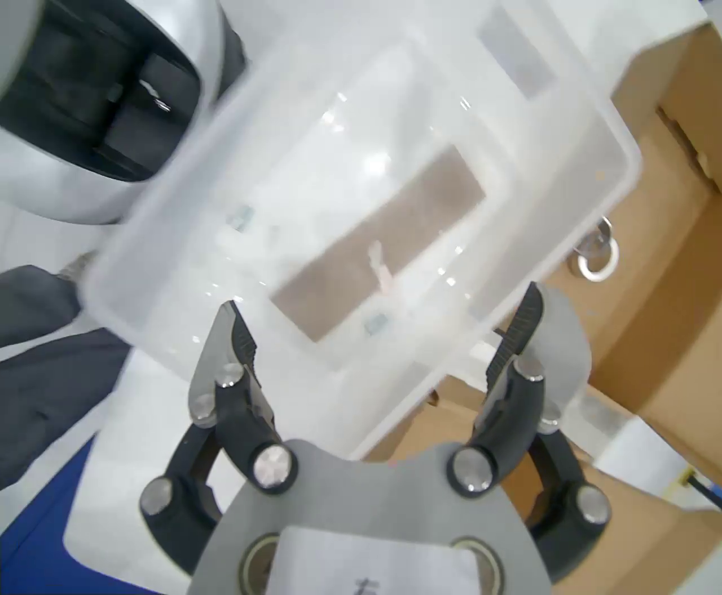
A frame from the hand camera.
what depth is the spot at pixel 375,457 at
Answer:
roughly 24.3 centimeters
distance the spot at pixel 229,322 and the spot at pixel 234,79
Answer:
roughly 74.8 centimeters
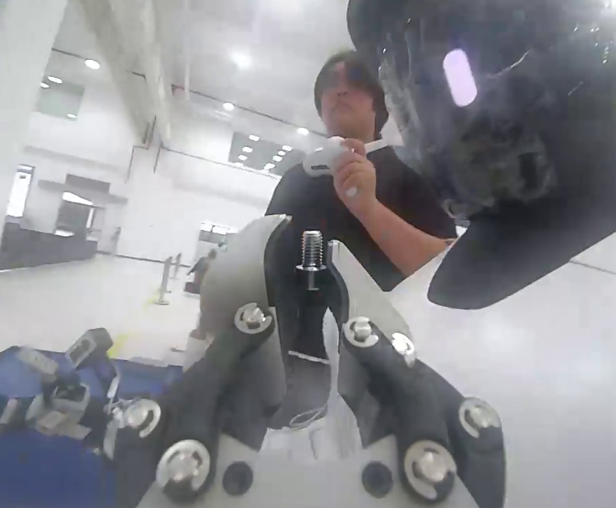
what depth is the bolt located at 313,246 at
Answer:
roughly 13.6 centimeters
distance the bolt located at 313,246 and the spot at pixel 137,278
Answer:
roughly 650.8 centimeters
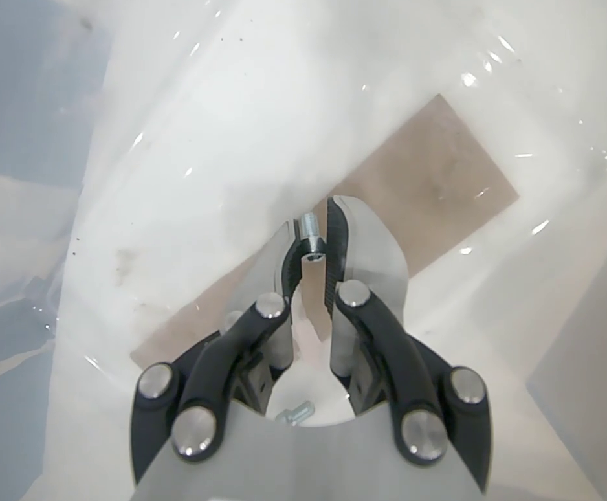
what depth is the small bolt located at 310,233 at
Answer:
roughly 11.1 centimeters
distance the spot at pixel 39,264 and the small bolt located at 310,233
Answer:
roughly 16.9 centimeters
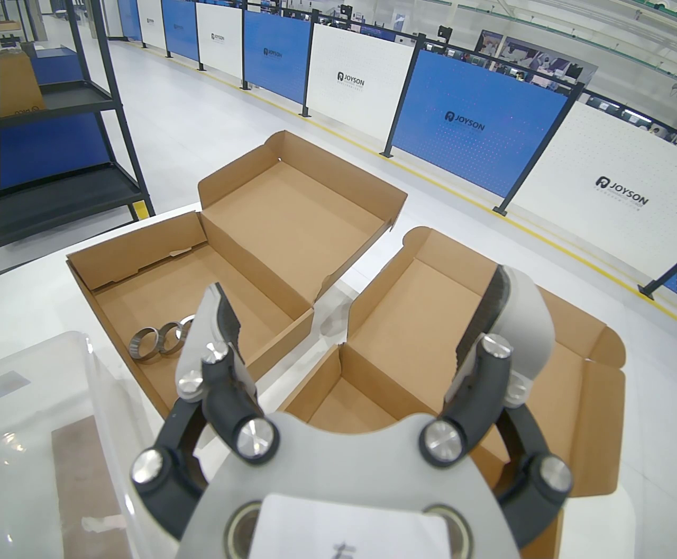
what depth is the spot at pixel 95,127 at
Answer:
roughly 106.6 centimeters
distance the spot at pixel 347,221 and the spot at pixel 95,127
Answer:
roughly 141.4 centimeters
